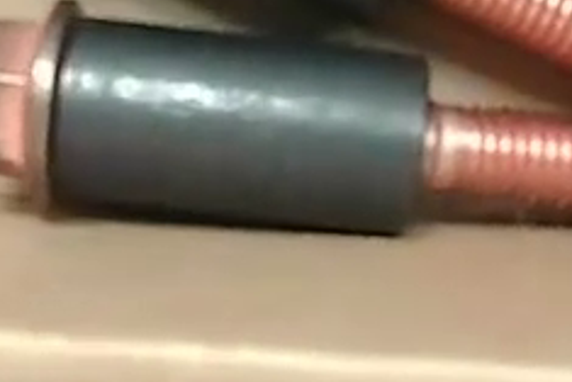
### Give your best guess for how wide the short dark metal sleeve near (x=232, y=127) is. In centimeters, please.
1.7

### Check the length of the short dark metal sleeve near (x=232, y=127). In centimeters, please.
3.3

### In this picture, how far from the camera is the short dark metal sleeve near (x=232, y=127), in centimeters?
10.1

